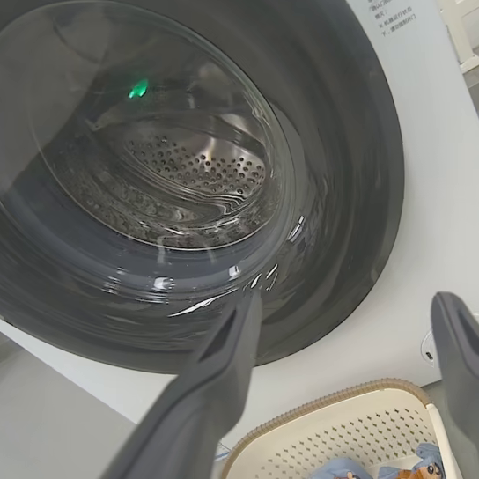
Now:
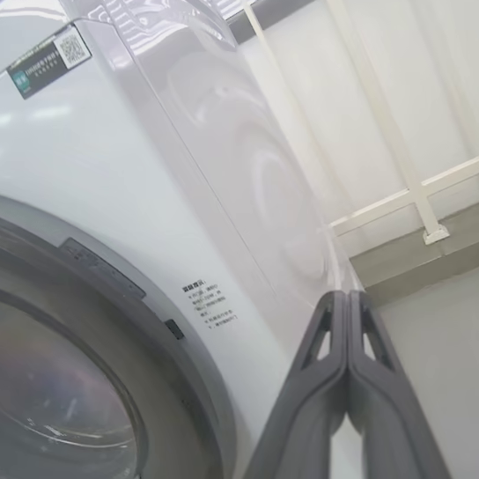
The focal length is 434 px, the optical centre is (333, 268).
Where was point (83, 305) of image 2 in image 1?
out of view
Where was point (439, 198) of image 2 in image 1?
[470, 24]
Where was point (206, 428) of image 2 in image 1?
[394, 143]
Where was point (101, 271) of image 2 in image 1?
out of view
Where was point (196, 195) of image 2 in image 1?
out of view
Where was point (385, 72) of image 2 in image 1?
out of view
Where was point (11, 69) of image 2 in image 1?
out of view
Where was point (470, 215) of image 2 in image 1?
out of view
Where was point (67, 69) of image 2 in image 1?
out of view
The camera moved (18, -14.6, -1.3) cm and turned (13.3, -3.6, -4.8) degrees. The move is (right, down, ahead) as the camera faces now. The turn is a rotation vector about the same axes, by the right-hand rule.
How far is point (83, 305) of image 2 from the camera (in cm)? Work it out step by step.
Match in image 1: out of view, so can't triangulate
Depth by eye ≈ 33.0 cm
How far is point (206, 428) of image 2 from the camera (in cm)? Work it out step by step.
Match in image 1: (394, 143)
Lens distortion: small
With the camera's turn undone = (394, 143) rotated by (-13.3, 3.6, 4.8) degrees = (425, 253)
Disparity in x = 425 - 206 = 219 px
Pixels from centre = 425 - 333 = 92 px
Depth = (focal length × move right - pixels from centre × move ahead) / disparity = (434 × 18 - 92 × (-1.3)) / 219 = (7812 - (-119.6)) / 219 = 7931.6 / 219 = 36.2 cm
